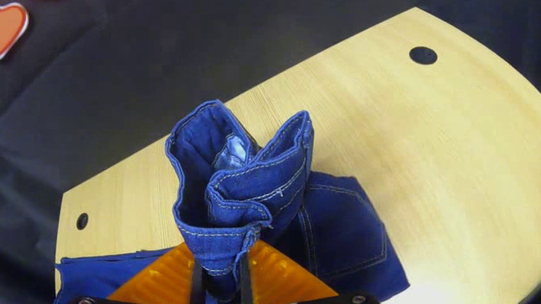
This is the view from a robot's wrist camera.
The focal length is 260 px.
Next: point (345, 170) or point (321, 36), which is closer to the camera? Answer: Point (345, 170)
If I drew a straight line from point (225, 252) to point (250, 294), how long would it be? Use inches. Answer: 1.1 inches
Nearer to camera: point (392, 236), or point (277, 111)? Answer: Point (392, 236)
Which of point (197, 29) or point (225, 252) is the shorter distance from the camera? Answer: Point (225, 252)
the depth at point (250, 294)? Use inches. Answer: 3.4 inches
